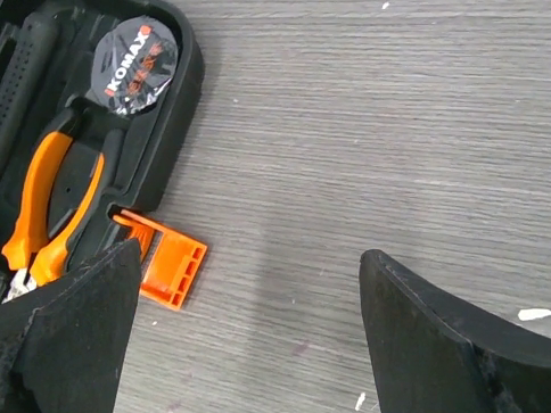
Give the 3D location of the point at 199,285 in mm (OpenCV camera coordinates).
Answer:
(-40, 41, 256)

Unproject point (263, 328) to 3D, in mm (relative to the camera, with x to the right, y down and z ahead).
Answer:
(-6, 60, 244)

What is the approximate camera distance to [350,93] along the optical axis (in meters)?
0.251

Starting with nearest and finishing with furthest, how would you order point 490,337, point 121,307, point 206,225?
point 490,337 → point 121,307 → point 206,225

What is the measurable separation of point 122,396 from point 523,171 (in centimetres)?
22.7

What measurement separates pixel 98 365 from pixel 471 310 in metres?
0.082

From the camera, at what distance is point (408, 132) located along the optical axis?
0.240 m

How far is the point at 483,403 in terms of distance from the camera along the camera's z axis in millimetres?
70

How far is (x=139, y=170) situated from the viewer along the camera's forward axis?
0.244 metres

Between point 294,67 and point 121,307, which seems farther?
point 294,67

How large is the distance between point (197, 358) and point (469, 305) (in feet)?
0.592

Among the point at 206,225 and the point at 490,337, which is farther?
the point at 206,225

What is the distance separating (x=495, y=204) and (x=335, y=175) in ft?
0.243

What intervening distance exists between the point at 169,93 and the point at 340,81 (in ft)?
0.289

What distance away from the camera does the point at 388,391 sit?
117 millimetres

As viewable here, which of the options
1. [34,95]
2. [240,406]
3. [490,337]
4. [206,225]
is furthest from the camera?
[34,95]

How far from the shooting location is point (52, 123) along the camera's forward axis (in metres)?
0.269

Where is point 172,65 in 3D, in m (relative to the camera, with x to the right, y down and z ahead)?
(-0.053, -0.073, 0.251)

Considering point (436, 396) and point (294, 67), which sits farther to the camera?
point (294, 67)

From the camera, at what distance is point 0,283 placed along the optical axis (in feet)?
0.852

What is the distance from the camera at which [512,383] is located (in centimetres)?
6.2

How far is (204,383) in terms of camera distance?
0.811 ft

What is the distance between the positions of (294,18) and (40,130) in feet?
0.518
